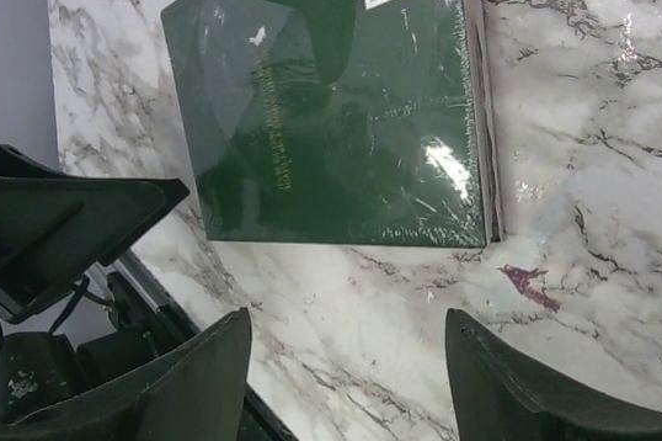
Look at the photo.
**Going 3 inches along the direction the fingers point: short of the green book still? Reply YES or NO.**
YES

